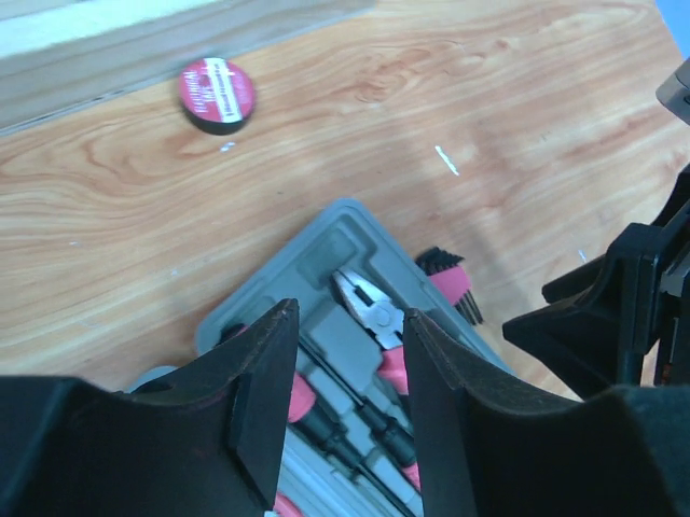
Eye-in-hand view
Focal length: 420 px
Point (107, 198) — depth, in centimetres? Approximately 21.8 centimetres.
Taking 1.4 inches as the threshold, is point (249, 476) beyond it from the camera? Yes
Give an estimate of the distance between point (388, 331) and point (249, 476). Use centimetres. ~16.2 centimetres
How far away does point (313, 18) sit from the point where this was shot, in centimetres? It's roughly 27.4 centimetres from the lens.
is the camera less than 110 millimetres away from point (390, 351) No
